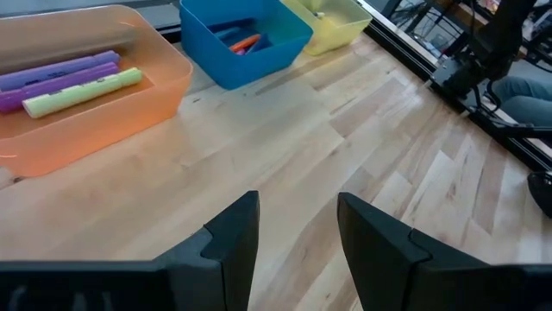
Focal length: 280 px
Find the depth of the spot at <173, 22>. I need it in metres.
0.419 metres
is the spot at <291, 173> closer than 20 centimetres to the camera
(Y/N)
N
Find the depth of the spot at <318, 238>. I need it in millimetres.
318 millimetres
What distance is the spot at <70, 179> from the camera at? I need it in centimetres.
25.5 centimetres
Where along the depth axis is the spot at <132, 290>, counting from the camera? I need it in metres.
0.035 metres
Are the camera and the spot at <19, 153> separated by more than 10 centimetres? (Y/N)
Y
